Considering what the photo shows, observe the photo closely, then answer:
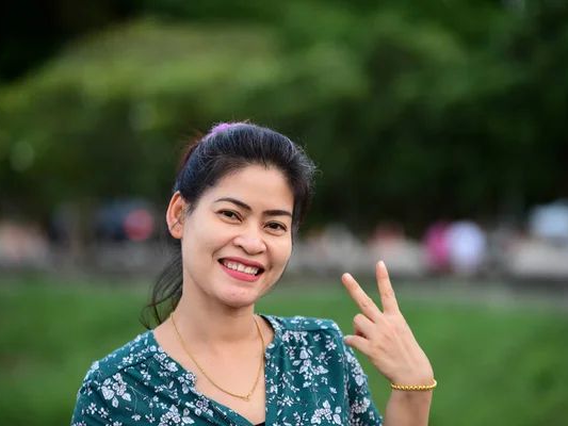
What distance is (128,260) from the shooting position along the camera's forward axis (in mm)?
19717

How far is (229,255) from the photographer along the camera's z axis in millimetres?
1978

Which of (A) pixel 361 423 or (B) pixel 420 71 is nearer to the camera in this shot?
(A) pixel 361 423

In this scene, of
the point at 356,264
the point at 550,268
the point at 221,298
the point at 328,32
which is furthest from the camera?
the point at 328,32

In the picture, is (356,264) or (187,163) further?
(356,264)

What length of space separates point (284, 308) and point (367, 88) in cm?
599

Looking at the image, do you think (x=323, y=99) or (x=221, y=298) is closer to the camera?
(x=221, y=298)

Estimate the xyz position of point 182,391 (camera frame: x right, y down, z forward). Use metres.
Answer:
(-0.22, 0.39, 1.94)

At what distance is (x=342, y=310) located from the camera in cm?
1211

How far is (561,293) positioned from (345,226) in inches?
296

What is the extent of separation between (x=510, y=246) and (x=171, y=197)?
1318cm

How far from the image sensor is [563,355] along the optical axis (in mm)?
9540

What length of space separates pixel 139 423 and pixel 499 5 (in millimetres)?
28313

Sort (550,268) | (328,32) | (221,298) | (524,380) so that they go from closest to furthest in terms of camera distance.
(221,298) → (524,380) → (550,268) → (328,32)

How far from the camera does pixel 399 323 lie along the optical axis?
2016 millimetres

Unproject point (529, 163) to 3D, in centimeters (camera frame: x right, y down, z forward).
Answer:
(416, -84, 1493)

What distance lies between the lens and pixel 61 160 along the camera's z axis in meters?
19.6

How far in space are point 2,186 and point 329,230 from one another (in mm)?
10000

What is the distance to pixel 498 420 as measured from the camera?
868 cm

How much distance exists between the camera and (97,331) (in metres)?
13.8

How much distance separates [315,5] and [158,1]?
837 cm

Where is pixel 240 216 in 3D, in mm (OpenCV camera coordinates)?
(-99, 8, 2001)

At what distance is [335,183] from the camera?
17723 millimetres
